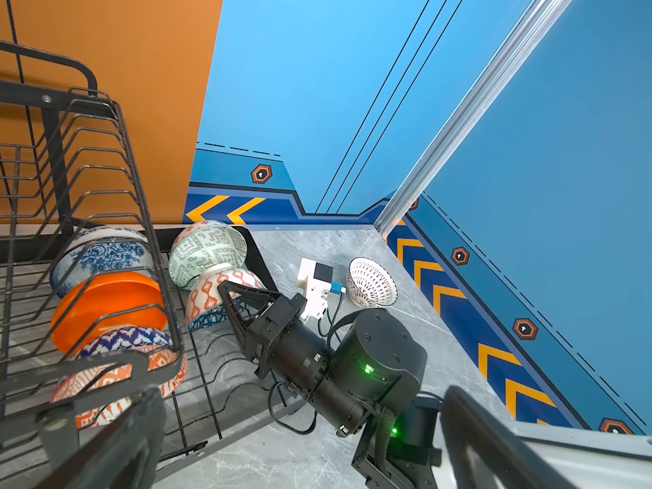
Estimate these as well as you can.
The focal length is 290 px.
The diamond bowl at x=207, y=294 has a depth from the camera of 0.340 metres.
Depth-wise, the green bowl at x=207, y=255 exceeds the floral bowl at x=106, y=255 by 0.084 metres.
Measured from the camera, the orange bowl at x=111, y=304 is 0.291 metres away.
Seen from the camera, the spot at pixel x=11, y=458 lies at a depth of 0.249 metres.
The spot at pixel x=358, y=232 is at a depth of 0.810 metres.
The camera is separated from the spot at pixel x=468, y=182 by 0.736 metres.
